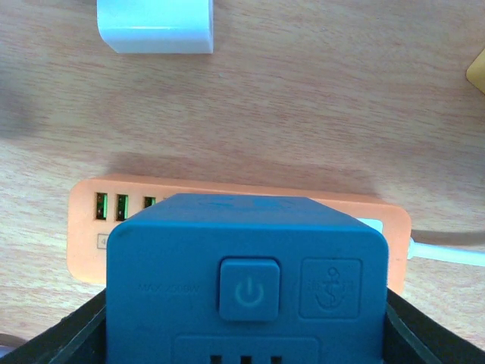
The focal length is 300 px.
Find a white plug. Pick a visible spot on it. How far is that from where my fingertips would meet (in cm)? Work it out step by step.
Where the fingertips would meet: at (242, 285), depth: about 9.5 cm
White plug: at (132, 26), depth: about 13.2 cm
Forward = object depth - fingertip depth = 13.2 - 9.5 = 3.7 cm
Right of the fingertips: about -4.9 cm
Down from the fingertips: about -10.2 cm
Distance = sqrt(forward^2 + right^2 + down^2) = sqrt(3.7^2 + (-4.9)^2 + (-10.2)^2) = 11.9 cm
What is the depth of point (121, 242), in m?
0.060
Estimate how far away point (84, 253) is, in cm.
13.5
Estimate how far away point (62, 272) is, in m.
0.167
